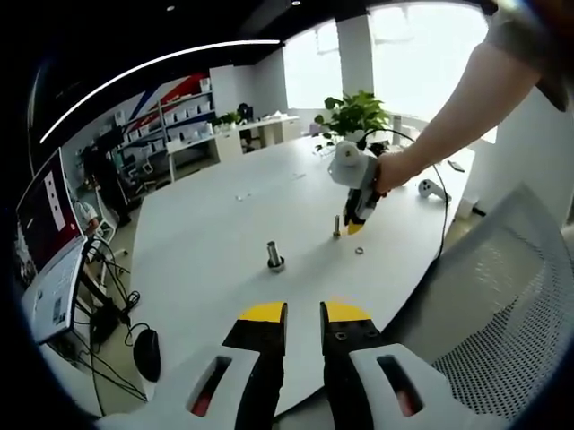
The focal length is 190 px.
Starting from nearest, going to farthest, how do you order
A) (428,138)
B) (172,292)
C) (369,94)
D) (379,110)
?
(428,138), (172,292), (369,94), (379,110)

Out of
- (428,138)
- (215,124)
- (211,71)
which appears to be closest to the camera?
(428,138)

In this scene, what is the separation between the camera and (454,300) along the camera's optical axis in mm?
249

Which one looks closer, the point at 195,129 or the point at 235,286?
the point at 235,286

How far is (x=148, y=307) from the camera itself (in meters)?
0.29

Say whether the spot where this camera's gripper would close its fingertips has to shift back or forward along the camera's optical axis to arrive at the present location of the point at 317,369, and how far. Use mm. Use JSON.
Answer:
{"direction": "forward", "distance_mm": 86}

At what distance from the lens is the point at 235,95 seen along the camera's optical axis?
4515mm

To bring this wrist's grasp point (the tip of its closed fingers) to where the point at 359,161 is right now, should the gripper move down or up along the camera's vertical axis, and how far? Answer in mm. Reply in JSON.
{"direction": "up", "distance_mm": 145}

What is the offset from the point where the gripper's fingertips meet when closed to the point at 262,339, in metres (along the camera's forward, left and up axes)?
(-0.056, 0.013, -0.001)

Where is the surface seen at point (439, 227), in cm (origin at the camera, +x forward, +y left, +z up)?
(42.3, -38.8, -2.6)

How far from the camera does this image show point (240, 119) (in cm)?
323.7

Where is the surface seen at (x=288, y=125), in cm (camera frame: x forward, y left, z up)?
(291.9, 19.6, 155.6)

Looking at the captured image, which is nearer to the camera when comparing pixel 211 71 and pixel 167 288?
pixel 167 288

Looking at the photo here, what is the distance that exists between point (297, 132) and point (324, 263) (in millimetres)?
3108

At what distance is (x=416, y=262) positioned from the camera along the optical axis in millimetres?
346

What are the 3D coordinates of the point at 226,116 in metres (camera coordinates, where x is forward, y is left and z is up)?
(2.912, 1.337, 1.848)

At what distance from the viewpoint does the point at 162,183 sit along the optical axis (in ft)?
10.87

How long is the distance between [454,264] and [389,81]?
2651 mm

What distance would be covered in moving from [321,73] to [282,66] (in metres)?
1.39

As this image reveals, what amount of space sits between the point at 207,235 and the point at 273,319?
0.49 meters

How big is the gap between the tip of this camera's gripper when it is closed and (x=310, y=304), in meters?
0.21

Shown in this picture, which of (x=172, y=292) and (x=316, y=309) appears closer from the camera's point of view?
(x=316, y=309)

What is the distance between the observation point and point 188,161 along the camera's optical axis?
171.98 inches

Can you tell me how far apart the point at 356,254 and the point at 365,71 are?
9.137 ft

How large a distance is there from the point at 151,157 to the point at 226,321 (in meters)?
5.67

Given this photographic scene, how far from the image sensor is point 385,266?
35.4cm

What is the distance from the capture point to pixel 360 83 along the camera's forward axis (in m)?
2.14
